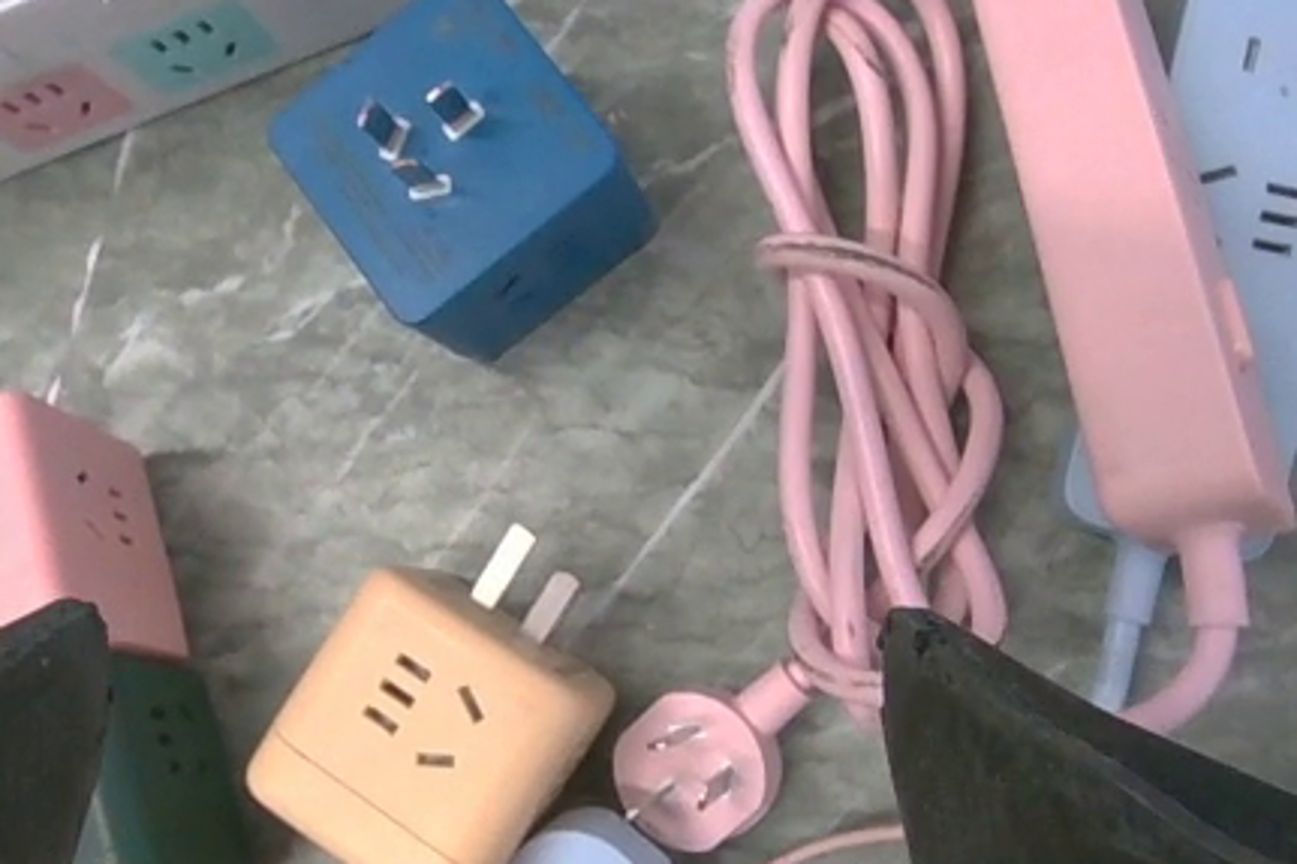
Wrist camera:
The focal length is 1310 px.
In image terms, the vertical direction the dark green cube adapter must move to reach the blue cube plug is up.
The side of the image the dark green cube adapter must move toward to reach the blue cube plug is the right.
